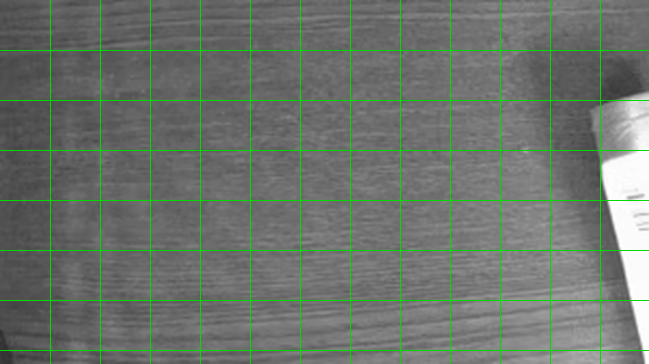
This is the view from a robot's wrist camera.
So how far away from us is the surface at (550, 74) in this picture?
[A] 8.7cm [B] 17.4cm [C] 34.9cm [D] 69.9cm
C

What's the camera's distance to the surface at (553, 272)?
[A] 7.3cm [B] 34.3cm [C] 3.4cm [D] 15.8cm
B

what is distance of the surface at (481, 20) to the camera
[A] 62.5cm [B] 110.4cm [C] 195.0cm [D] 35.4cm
D

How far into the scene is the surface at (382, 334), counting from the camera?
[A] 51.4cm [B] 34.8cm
B

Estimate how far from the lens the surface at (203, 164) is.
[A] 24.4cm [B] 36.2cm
B

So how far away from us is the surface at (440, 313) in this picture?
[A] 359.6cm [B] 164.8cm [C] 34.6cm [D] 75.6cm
C

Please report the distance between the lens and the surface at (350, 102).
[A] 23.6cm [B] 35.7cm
B

